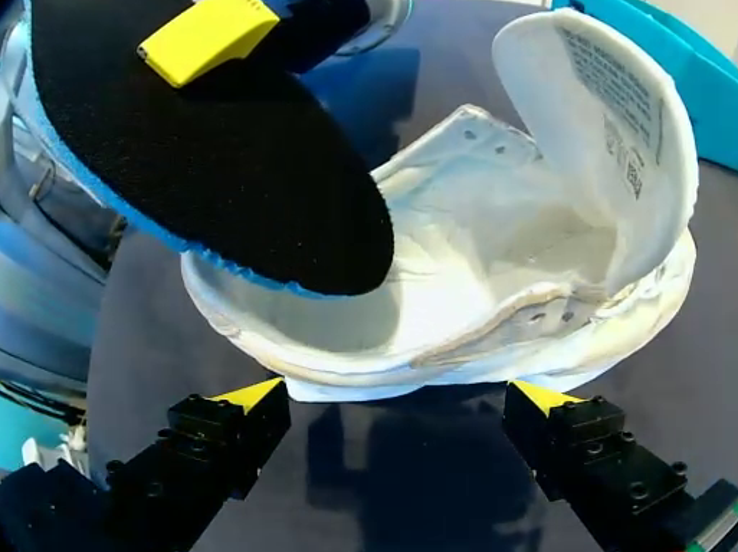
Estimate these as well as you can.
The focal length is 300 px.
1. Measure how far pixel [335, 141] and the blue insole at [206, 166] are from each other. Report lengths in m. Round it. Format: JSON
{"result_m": 0.05}
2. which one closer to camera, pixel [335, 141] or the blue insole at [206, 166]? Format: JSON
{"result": "blue insole at [206, 166]"}
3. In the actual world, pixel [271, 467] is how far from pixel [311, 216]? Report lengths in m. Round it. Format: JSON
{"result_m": 0.17}
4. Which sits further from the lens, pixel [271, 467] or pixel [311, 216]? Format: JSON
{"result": "pixel [271, 467]"}
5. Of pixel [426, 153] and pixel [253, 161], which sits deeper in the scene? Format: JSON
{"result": "pixel [426, 153]"}
